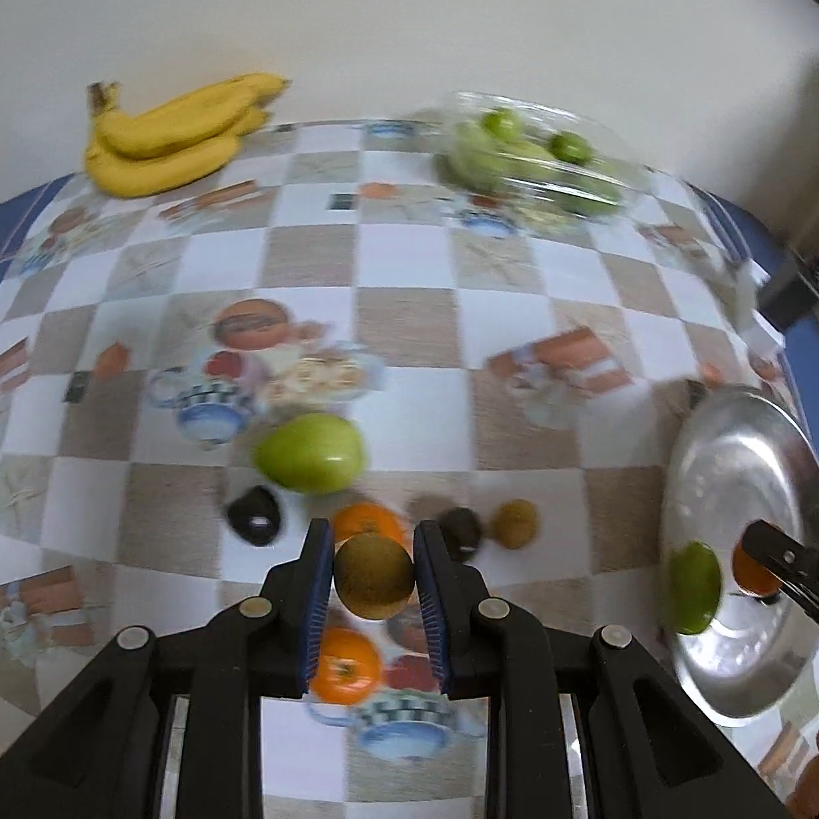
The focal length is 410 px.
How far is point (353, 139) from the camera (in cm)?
33.2
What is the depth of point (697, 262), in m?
0.282
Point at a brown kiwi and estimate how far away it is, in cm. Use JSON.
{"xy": [374, 576], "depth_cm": 10.2}
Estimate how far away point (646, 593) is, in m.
0.180
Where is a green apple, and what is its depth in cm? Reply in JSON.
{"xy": [310, 452], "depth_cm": 18.0}
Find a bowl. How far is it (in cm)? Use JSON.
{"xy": [720, 459], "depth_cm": 20.6}
